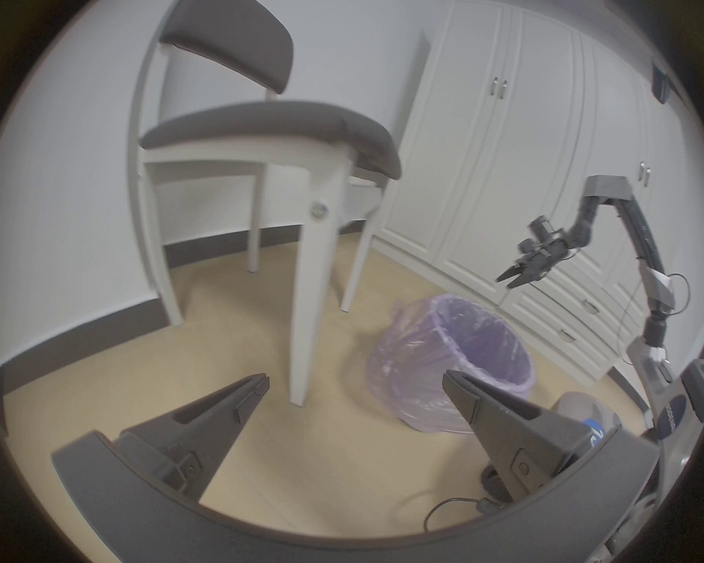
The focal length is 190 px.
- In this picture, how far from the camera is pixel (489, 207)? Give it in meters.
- 0.699m
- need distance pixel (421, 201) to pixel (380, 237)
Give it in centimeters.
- 31.3cm
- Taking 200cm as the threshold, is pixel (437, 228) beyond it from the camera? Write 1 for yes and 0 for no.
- 0
